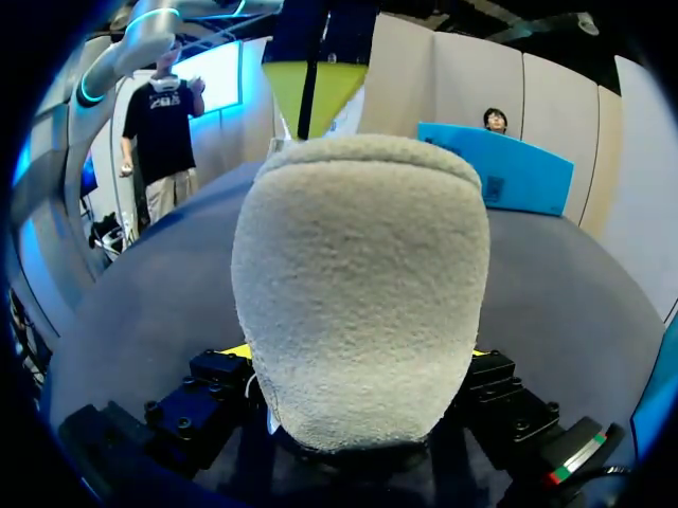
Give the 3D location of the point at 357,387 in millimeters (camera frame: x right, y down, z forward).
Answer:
(1, 32, 50)

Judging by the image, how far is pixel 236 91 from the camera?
4.213ft

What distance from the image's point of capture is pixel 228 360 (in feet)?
0.22

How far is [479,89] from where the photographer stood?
3.868 ft

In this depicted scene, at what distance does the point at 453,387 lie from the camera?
55 mm

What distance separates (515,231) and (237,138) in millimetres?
2076

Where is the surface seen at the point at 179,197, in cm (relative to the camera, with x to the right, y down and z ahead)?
(-103.5, -37.5, 99.1)

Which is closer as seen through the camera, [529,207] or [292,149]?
[292,149]

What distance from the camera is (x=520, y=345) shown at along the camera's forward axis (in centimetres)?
12.4

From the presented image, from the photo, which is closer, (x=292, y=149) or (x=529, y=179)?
(x=292, y=149)

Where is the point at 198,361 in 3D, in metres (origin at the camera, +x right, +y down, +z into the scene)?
(-0.057, 0.037, 0.061)

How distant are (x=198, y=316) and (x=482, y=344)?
0.728ft

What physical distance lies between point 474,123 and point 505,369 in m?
1.97

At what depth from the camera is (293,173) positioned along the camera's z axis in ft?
0.14

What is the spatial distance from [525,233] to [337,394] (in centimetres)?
36.5

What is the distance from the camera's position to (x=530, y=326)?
13.7 centimetres

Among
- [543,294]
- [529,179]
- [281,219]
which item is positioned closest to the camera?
[281,219]

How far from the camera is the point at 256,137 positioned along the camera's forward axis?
1.60 m

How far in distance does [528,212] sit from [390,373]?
48.6cm

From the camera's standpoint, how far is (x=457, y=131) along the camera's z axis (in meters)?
0.36

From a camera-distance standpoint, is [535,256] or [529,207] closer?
[535,256]

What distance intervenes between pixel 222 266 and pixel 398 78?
173.6 centimetres

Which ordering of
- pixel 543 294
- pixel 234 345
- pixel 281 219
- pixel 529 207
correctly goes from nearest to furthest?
pixel 281 219
pixel 234 345
pixel 543 294
pixel 529 207
